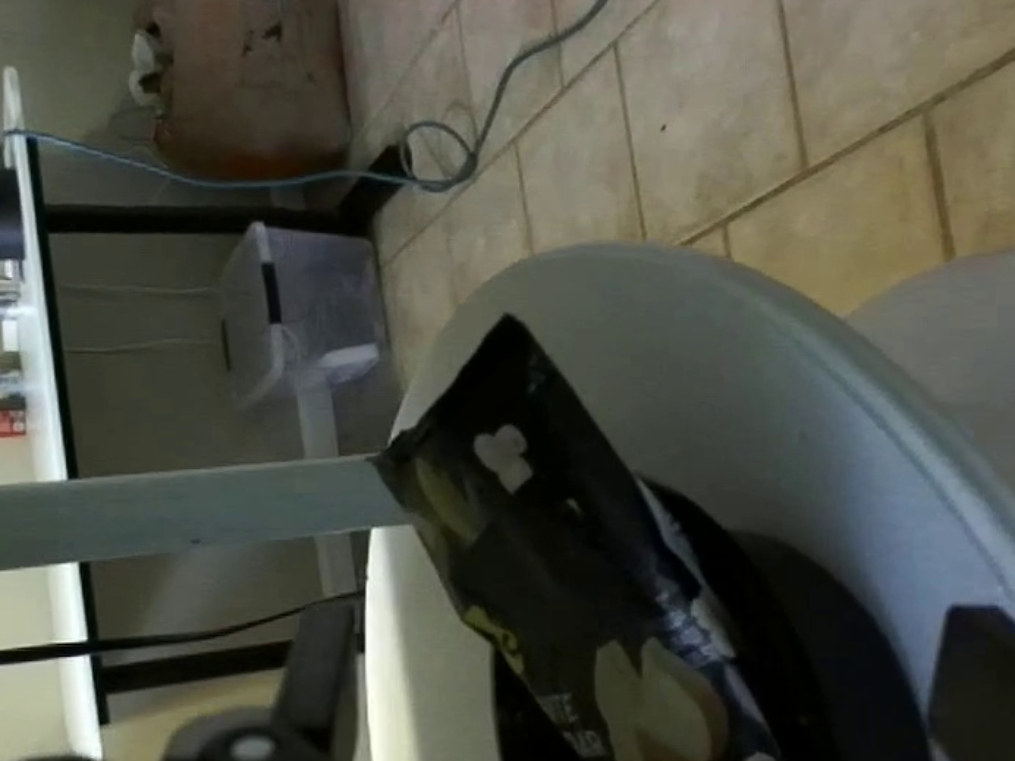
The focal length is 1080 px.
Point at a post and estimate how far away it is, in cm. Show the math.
Location: (157, 515)
Edge pixels: (127, 475), (136, 557)
Span in pixels = √((136 - 127)² + (557 - 475)²) = 82 px
Physical span ≈ 3.2 cm
Depth = focal length · physical span / span in pixels = 1080 · 3.2 / 82 = 42.1 cm
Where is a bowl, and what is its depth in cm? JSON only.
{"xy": [882, 733], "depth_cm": 27.2}
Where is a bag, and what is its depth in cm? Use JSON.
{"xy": [580, 585], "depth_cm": 28.9}
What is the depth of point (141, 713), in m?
2.617
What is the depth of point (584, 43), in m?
1.606
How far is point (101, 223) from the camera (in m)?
2.589
